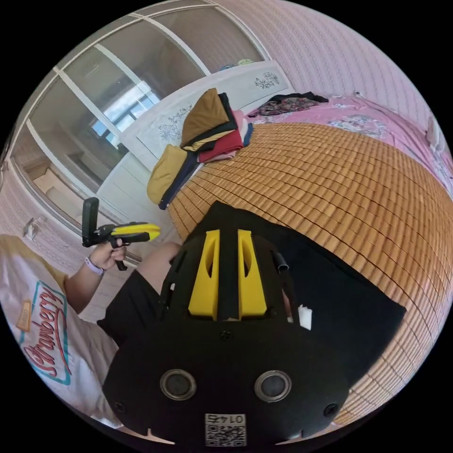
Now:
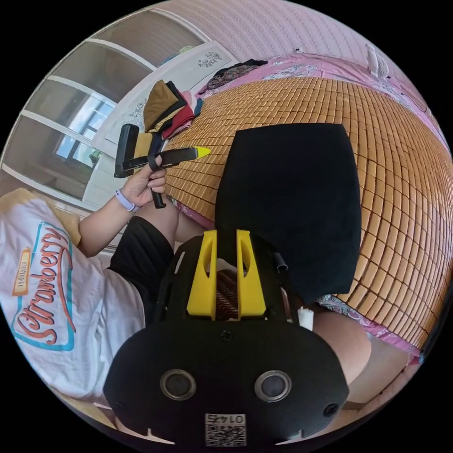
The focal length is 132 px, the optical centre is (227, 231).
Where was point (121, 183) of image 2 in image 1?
[140, 189]
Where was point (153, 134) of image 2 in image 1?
[188, 152]
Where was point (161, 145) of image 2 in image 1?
[194, 167]
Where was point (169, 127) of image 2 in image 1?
[209, 150]
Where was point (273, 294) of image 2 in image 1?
on the gripper
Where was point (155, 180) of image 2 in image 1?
moved
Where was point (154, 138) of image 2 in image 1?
[188, 158]
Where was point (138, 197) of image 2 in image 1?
moved
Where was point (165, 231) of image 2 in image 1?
hidden
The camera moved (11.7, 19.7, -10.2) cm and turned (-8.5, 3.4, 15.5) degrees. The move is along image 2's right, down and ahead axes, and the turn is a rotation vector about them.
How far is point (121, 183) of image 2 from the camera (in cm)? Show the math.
Match in image 1: (140, 189)
Lens distortion: too large to triangulate
Estimated depth ≈ 114.7 cm
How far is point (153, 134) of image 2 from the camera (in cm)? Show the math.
Match in image 1: (188, 152)
Lens distortion: too large to triangulate
Estimated depth ≈ 61.9 cm
